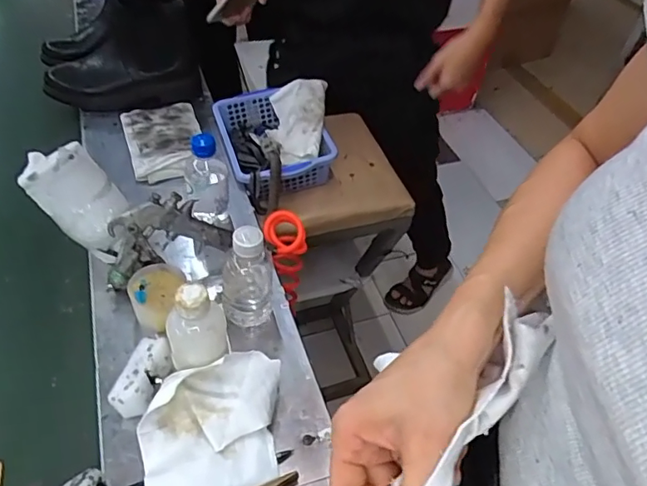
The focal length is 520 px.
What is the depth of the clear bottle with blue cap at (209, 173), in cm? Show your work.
Opposite edges: (205, 132), (208, 223)
Real span ≈ 12.4 cm
Span in pixels = √((208 - 205)² + (223 - 132)²) = 91 px
Distance = focal length × real span / span in pixels = 520 × 12.4 / 91 = 70.9 cm
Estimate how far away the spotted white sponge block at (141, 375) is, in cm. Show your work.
Opposite edges: (166, 337), (116, 411)
Real span ≈ 9.3 cm
Span in pixels = √((166 - 116)² + (411 - 337)²) = 89 px
Distance = focal length × real span / span in pixels = 520 × 9.3 / 89 = 54.3 cm
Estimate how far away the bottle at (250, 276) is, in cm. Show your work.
Opposite edges: (248, 225), (245, 328)
Real span ≈ 11.7 cm
Span in pixels = √((248 - 245)² + (328 - 225)²) = 103 px
Distance = focal length × real span / span in pixels = 520 × 11.7 / 103 = 59.1 cm
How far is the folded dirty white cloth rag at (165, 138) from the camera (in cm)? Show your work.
Opposite edges: (157, 108), (174, 178)
Real span ≈ 11.8 cm
Span in pixels = √((174 - 157)² + (178 - 108)²) = 72 px
Distance = focal length × real span / span in pixels = 520 × 11.8 / 72 = 85.2 cm
